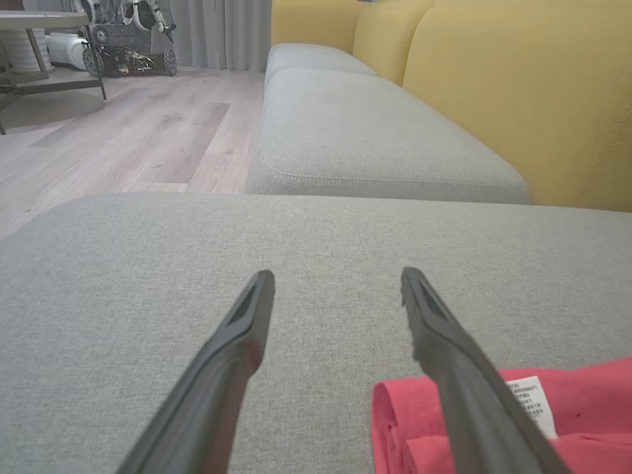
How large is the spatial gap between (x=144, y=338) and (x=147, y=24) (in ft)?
10.93

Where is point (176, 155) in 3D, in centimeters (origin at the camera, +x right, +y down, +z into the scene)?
(-59.6, -35.2, 143.0)

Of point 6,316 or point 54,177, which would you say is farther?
point 54,177

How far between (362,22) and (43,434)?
8.703 feet

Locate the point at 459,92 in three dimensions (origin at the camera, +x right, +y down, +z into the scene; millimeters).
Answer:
(442, -445, 972)

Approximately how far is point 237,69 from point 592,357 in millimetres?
3759

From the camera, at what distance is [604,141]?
1.728 ft

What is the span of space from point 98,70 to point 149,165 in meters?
1.72

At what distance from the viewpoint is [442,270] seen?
283 mm

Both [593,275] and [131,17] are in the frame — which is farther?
[131,17]

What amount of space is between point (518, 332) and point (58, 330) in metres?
0.33

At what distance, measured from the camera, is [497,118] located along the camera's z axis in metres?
0.79

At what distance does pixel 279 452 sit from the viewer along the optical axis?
0.16m

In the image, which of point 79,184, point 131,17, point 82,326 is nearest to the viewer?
point 82,326

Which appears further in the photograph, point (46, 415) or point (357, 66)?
point (357, 66)

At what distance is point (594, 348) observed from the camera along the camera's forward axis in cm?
21.7

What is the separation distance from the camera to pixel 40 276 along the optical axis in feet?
0.88

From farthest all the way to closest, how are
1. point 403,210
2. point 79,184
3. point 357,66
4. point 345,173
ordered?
point 357,66 → point 79,184 → point 345,173 → point 403,210

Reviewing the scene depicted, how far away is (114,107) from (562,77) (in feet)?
7.15

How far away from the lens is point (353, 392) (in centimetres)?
18.8

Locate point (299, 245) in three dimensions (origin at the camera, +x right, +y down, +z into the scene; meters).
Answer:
(-0.015, 0.009, 0.307)

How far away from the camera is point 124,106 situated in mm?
1962

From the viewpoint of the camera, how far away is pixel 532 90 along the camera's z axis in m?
0.68
